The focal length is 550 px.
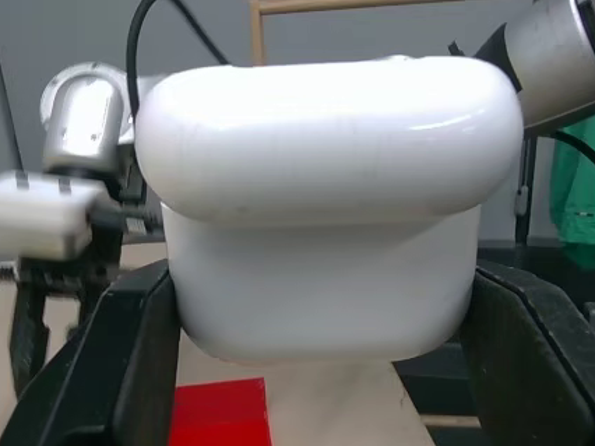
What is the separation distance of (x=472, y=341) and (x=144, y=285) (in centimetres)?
5.4

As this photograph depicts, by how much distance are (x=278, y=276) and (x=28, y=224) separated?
20.7cm

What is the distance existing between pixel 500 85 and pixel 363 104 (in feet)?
0.06

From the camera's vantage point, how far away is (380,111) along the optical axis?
7.1cm

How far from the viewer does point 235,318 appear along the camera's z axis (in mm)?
87

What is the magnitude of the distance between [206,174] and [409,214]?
28 mm

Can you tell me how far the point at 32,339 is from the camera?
0.30m

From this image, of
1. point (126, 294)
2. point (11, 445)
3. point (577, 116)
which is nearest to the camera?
point (11, 445)

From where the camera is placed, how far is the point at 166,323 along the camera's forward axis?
8.6 centimetres

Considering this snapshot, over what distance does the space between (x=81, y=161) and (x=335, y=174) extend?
268 millimetres

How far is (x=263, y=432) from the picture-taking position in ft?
1.09

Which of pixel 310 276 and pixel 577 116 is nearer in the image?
pixel 310 276

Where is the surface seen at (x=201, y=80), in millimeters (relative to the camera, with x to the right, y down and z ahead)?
(-13, -19, 73)

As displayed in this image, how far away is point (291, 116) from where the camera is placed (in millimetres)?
70

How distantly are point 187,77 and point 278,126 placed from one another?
0.048 feet

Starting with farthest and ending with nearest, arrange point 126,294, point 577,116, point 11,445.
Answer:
1. point 577,116
2. point 126,294
3. point 11,445

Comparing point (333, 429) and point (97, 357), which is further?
point (333, 429)

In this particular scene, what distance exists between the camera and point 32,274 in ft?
0.92

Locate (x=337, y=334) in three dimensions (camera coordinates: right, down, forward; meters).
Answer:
(0.006, 0.018, 0.089)

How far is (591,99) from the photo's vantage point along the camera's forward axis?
11.96 inches

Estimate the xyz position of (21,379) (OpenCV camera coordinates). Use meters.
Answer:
(-0.157, 0.089, 0.298)

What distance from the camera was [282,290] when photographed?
8.5 centimetres

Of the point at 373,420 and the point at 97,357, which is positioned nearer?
the point at 97,357
